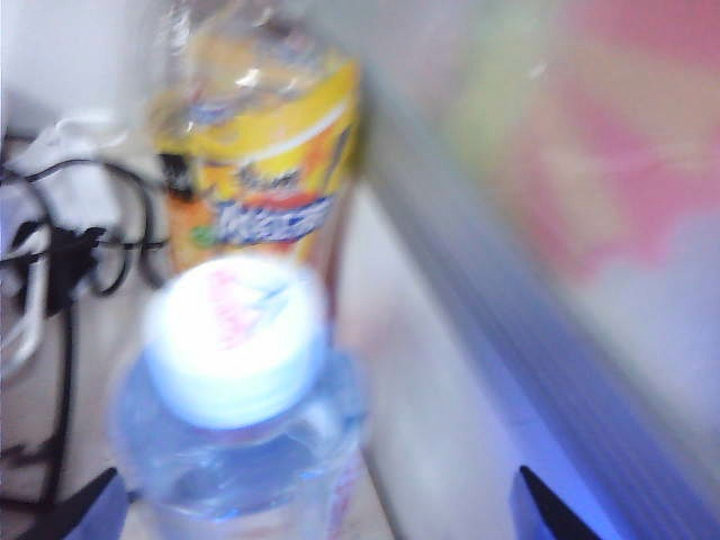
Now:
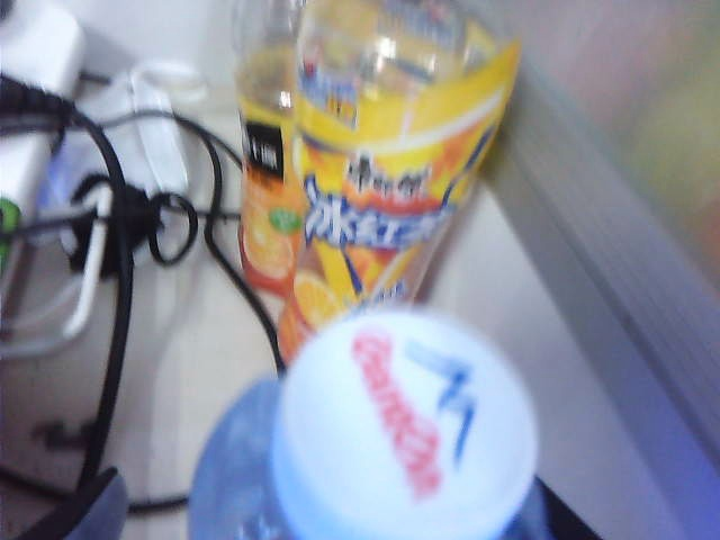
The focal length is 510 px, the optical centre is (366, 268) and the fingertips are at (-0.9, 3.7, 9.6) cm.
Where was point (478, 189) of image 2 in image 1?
[357, 182]
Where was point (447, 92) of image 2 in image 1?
[304, 103]
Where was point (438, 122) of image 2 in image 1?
[301, 127]
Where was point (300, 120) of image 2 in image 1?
[198, 144]
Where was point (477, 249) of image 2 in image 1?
[365, 236]
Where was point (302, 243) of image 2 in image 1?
[214, 251]
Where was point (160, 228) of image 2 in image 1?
[98, 263]
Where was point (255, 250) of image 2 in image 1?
[181, 267]
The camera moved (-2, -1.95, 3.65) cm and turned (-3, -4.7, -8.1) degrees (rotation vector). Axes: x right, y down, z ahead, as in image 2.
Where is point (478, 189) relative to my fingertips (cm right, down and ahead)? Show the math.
In image 1: (357, 182)
Lens distortion: small
Without the rotation = (357, 182) rotated by (3, 4.7, 8.1) degrees = (413, 157)
Disparity in x = 413 − 478 = -65 px
Pixels from centre = 413 − 366 = 47 px
Depth = (focal length × move right − pixels from centre × move ahead) ÷ disparity = (510 × (-2) − 47 × 3.65) ÷ (-65) = (-1020 − 171.55) ÷ (-65) = -1191.55 ÷ (-65) = 18.3 cm
Right of the camera = (x − centre x) × depth ÷ focal length = (478 − 366) × 18.3 ÷ 510 = 4.0 cm
Down from the camera = (y − centre y) × depth ÷ focal length = (189 − 268) × 18.3 ÷ 510 = -2.8 cm
From the fingertips = (right, down, depth) − fingertips = (4.0, -2.8, 18.3) − (-0.9, 3.7, 9.6) = (4.9, -6.5, 8.7) cm
Between the fingers? no
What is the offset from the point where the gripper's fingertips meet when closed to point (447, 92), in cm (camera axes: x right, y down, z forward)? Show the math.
In image 1: (304, 103)
Lens distortion: small
Without the rotation = (304, 103) rotated by (3, 4.7, 8.1) degrees = (371, 70)
Disparity in x = 371 − 447 = -76 px
Pixels from centre = 371 − 366 = 5 px
Depth = (focal length × move right − pixels from centre × move ahead) ÷ disparity = (510 × (-2) − 5 × 3.65) ÷ (-76) = (-1020 − 18.25) ÷ (-76) = -1038.25 ÷ (-76) = 13.7 cm
Right of the camera = (x − centre x) × depth ÷ focal length = (447 − 366) × 13.7 ÷ 510 = 2.2 cm
Down from the camera = (y − centre y) × depth ÷ focal length = (92 − 268) × 13.7 ÷ 510 = -4.7 cm
From the fingertips = (right, down, depth) − fingertips = (2.2, -4.7, 13.7) − (-0.9, 3.7, 9.6) = (3.1, -8.4, 4.1) cm
Between the fingers? no
